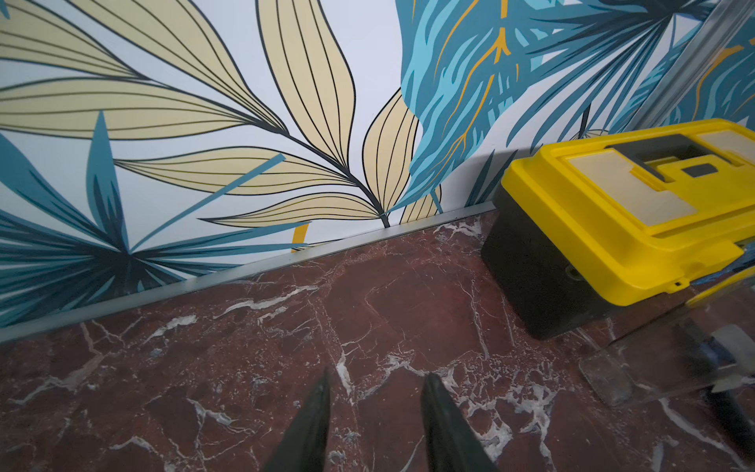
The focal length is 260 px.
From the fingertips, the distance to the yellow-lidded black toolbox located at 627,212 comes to 27 cm.
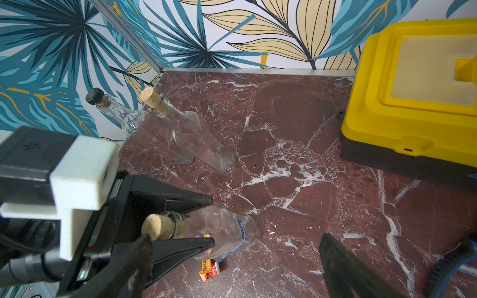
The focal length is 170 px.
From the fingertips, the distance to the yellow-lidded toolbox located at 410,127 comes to 24 cm.
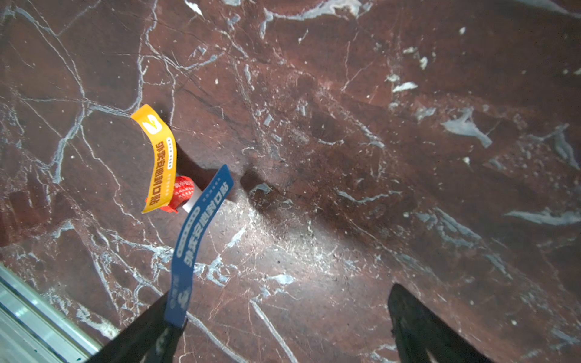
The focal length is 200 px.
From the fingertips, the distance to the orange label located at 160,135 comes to 14 cm.
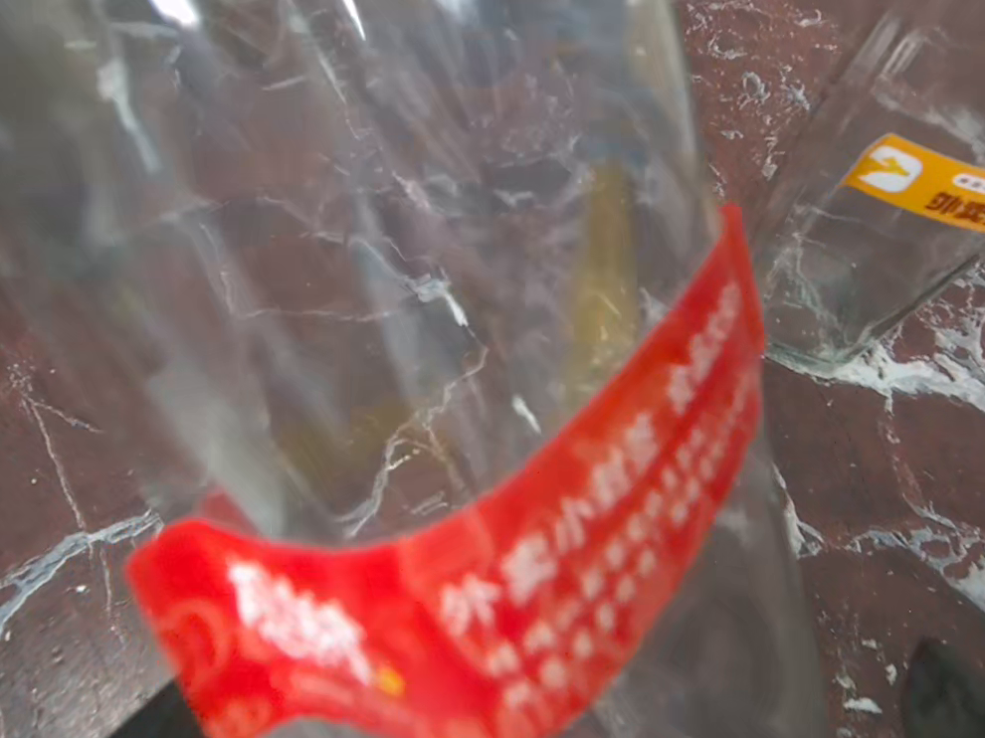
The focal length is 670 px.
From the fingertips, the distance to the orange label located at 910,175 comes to 13 cm.
